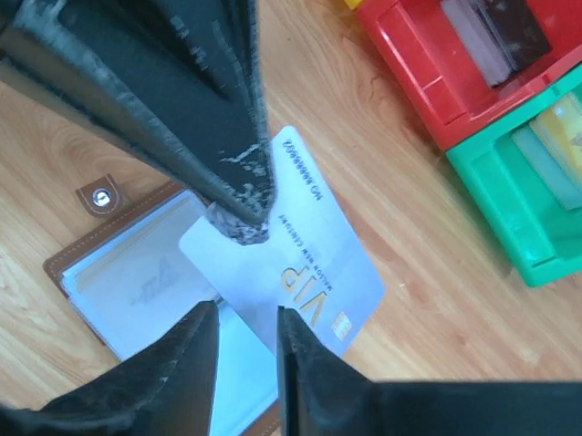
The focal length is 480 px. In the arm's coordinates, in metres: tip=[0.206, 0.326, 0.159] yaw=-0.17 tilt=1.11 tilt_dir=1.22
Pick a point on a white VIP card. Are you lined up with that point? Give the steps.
White VIP card: at (305, 271)
Spot straight below the gripper: (245, 314)
Offset right in the picture ≈ 0.023 m
Offset up in the picture ≈ 0.016 m
Picture right, in the arm's axes = (cos(yaw), sin(yaw)) = (cos(-0.17), sin(-0.17)) = (0.986, -0.169)
Picture up, in the arm's axes = (-sin(yaw), cos(yaw)) = (0.169, 0.986)
Move = offset right × picture right + offset up × picture up = 0.023 × (0.986, -0.169) + 0.016 × (0.169, 0.986) = (0.025, 0.012) m
New position = tip + move = (0.206, 0.326) + (0.025, 0.012) = (0.231, 0.338) m
Length of the move = √(0.025² + 0.012²) = 0.028 m
Lined up (within 0.02 m)? 0.028 ≥ 0.02, so no
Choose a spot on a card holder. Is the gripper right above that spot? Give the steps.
Card holder: at (130, 213)
Spot straight below the gripper: (245, 314)
Offset right in the picture ≈ -0.032 m
Offset up in the picture ≈ 0.072 m
Picture right, in the arm's axes = (cos(yaw), sin(yaw)) = (cos(-0.17), sin(-0.17)) = (0.986, -0.169)
Picture up, in the arm's axes = (-sin(yaw), cos(yaw)) = (0.169, 0.986)
Move = offset right × picture right + offset up × picture up = -0.032 × (0.986, -0.169) + 0.072 × (0.169, 0.986) = (-0.019, 0.076) m
New position = tip + move = (0.206, 0.326) + (-0.019, 0.076) = (0.187, 0.402) m
Length of the move = √((-0.019)² + 0.076²) = 0.078 m
Lined up (within 0.02 m)? 0.078 ≥ 0.02, so no
